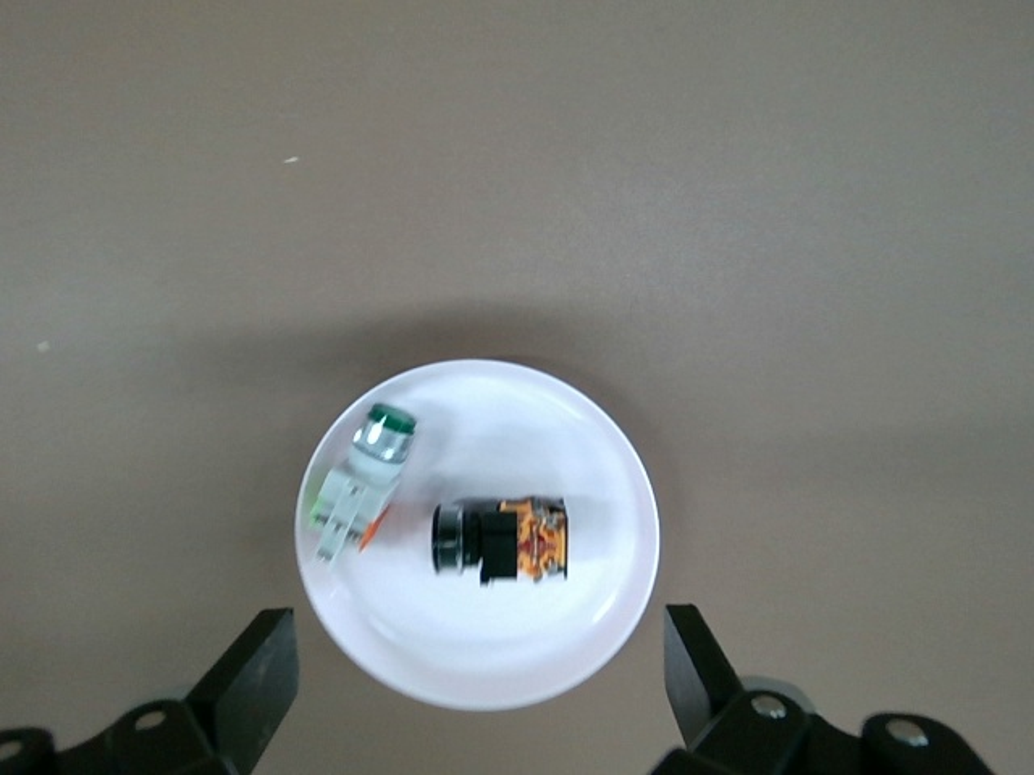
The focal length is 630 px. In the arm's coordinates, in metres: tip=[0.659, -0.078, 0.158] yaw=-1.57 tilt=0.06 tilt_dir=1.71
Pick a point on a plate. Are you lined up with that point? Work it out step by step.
Plate: at (504, 431)
Where the gripper would land: (514, 466)
Offset right in the image ≈ -0.005 m
Offset up in the image ≈ 0.019 m
Image right, in the arm's axes = (cos(yaw), sin(yaw)) = (cos(-1.57), sin(-1.57)) = (0.001, -1.000)
Image up, in the arm's axes = (-sin(yaw), cos(yaw)) = (1.000, 0.001)
Move = offset right × image right + offset up × image up = -0.005 × (0.001, -1.000) + 0.019 × (1.000, 0.001) = (0.019, 0.005) m
Target = tip + move = (0.659, -0.078) + (0.019, 0.005) = (0.678, -0.073) m
Length of the move = √(0.019² + 0.005²) = 0.01965 m
Lined up (within 0.02 m)? 0.01965 < 0.02, so yes
